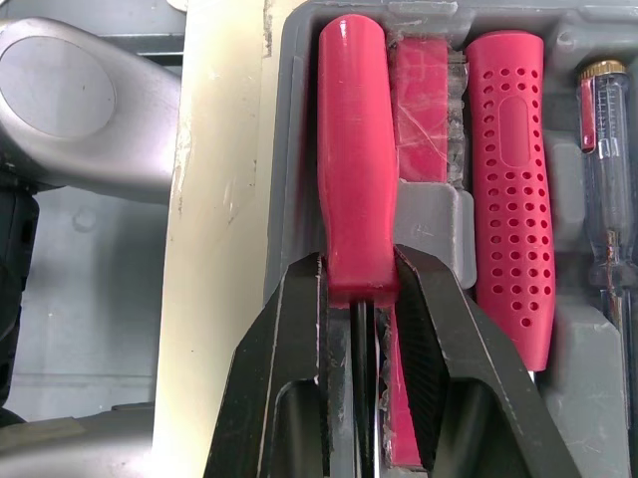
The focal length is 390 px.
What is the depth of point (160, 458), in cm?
12.5
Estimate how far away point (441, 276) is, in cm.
7.7
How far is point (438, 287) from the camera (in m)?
0.07
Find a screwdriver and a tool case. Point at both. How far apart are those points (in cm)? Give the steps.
Screwdriver: at (357, 168), depth ≈ 9.4 cm
Tool case: at (581, 32), depth ≈ 11.3 cm
Offset in the image plane ≈ 8.0 cm
Depth offset = 11.3 - 9.4 = 1.9 cm
Straight-line distance = sqrt(offset in the image plane^2 + depth offset^2) = sqrt(8.0^2 + 1.9^2) = 8.2 cm
